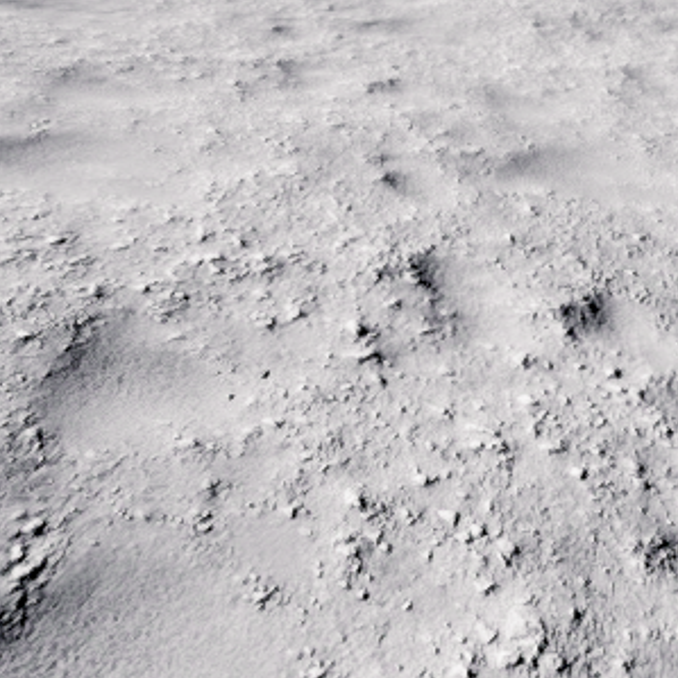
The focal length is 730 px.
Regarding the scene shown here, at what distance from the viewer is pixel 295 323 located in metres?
4.17

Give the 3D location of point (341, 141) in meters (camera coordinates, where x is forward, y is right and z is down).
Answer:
(6.49, 0.05, -1.59)

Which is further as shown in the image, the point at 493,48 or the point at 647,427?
the point at 493,48

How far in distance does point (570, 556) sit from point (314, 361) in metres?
1.67

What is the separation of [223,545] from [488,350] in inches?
79.8

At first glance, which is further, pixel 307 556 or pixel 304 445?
pixel 304 445

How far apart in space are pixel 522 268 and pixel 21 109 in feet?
13.4

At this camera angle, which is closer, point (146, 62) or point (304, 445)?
point (304, 445)

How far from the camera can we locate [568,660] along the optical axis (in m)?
2.50

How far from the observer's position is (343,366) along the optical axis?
3883 mm

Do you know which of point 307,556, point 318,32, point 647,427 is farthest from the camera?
point 318,32

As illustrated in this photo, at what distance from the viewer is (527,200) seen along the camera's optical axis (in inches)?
235

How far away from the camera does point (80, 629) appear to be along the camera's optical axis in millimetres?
2412

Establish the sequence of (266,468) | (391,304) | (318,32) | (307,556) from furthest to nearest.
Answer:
(318,32), (391,304), (266,468), (307,556)

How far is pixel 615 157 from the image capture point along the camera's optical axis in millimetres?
6991

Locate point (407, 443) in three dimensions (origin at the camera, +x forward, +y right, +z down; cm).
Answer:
(342, 33, 51)

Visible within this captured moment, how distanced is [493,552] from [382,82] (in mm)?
6150

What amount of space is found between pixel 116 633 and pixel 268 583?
56cm

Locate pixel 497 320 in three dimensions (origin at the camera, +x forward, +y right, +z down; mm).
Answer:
(4426, 976, -85)

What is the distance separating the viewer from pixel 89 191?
515 cm

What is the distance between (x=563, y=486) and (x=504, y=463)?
0.29 meters

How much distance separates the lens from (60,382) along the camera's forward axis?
3.48 metres

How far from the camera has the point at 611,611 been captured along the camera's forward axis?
2705mm
